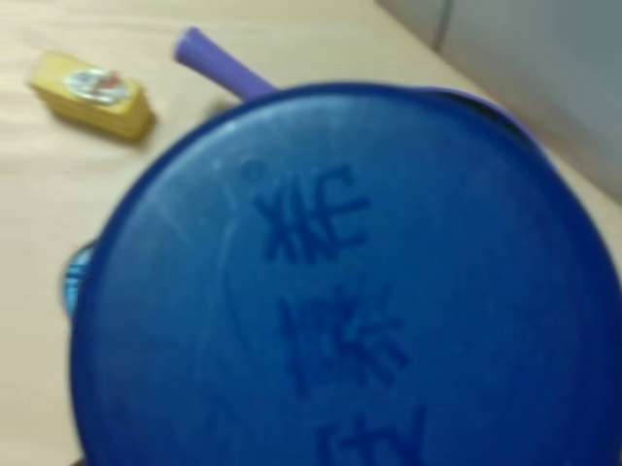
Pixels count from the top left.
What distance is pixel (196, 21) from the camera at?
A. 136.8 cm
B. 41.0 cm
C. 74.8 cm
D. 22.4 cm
B.
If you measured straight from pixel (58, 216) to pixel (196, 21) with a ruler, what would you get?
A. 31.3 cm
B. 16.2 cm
B.
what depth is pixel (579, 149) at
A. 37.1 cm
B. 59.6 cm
A.
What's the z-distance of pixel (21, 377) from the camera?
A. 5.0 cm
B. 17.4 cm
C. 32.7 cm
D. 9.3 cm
C.
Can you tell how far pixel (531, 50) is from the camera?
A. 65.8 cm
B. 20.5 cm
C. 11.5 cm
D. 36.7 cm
D.
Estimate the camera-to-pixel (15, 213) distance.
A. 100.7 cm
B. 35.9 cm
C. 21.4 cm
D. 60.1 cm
B.
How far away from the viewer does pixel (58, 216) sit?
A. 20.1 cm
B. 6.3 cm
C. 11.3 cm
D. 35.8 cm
D.
